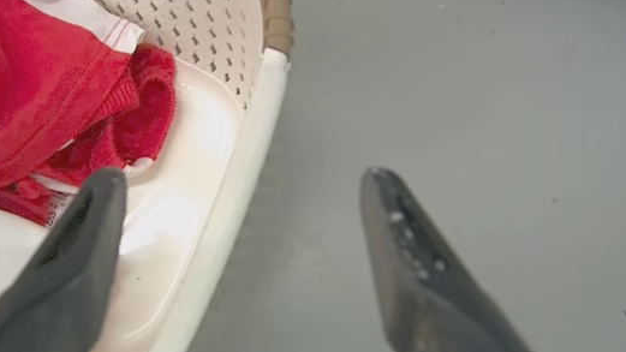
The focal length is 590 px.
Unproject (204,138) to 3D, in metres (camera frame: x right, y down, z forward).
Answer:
(-0.065, -0.023, 0.348)

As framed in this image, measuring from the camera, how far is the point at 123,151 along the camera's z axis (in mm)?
344

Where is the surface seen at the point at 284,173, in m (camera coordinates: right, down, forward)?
(-0.019, -0.002, 0.361)

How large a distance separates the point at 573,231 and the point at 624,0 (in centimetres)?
15.4

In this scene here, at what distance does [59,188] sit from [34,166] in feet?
0.076

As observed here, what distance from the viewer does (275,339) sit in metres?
0.338

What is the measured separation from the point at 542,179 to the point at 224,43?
7.98 inches

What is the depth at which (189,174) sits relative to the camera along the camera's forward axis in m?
0.344

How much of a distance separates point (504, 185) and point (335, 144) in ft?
0.329

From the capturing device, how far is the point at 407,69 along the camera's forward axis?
37.9cm

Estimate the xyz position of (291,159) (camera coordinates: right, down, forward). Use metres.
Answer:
(-0.015, -0.011, 0.363)

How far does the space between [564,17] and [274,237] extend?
22.9cm

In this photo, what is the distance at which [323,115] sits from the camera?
37.1cm

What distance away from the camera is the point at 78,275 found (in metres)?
0.084

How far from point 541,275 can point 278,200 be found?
0.505 ft

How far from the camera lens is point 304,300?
34.4 centimetres

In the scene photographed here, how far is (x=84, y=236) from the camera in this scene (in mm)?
90

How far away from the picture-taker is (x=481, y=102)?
37.6cm
